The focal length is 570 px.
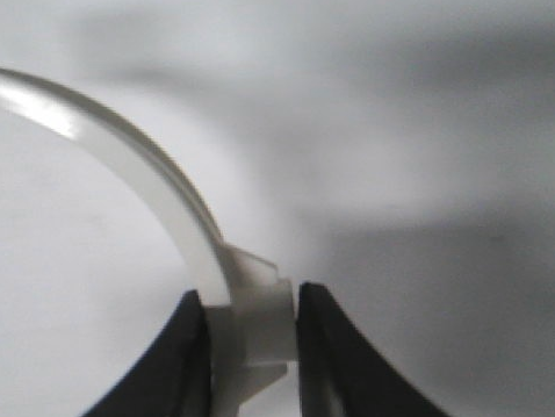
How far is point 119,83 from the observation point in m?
0.17

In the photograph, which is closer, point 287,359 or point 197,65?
point 287,359

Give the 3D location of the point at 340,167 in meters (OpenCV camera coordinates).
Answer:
(0.018, -0.012, 0.167)

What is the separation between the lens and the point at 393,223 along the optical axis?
6.66 inches

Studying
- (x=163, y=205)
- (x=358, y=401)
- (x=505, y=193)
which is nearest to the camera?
(x=358, y=401)

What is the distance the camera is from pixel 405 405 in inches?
2.85

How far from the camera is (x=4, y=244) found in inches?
7.08

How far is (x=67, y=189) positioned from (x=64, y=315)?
0.04 meters

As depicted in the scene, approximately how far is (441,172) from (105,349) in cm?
11.7

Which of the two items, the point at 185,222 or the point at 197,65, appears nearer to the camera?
the point at 185,222

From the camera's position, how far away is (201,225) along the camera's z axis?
103 mm

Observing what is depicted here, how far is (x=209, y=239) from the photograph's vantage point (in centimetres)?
10.3

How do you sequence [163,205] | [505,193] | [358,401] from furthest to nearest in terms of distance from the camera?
[505,193] → [163,205] → [358,401]

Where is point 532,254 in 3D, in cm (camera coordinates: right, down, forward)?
(7.2, 1.3, 16.7)

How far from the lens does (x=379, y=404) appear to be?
0.238 feet

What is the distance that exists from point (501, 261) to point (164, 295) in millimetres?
100

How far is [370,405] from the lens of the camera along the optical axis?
0.07 m

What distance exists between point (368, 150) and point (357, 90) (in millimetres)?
18

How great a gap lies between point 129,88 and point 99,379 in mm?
93

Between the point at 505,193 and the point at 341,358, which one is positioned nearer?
the point at 341,358

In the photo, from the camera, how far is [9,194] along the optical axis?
17.7 cm

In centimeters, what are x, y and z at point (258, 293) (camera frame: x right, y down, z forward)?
(-0.4, 1.6, 10.9)

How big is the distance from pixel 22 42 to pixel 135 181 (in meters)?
0.10
